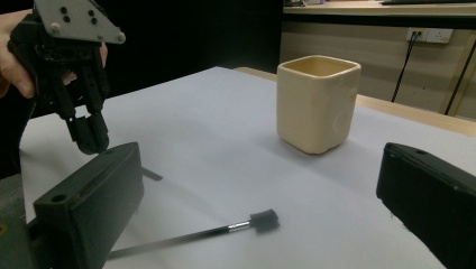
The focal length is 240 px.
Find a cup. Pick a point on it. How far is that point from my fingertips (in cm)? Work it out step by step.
Where the fingertips would meet: at (256, 147), depth ≈ 11.2 cm
Cup: at (318, 79), depth ≈ 26.6 cm
Forward = object depth - fingertip depth = 26.6 - 11.2 = 15.4 cm
Right of the fingertips ≈ 7.9 cm
Down from the fingertips ≈ -6.6 cm
Straight-line distance = √(forward² + right² + down²) = √(15.4² + 7.9² + (-6.6)²) = 18.5 cm
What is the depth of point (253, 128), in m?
0.401
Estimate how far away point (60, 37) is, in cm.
20.0
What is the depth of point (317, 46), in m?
1.551
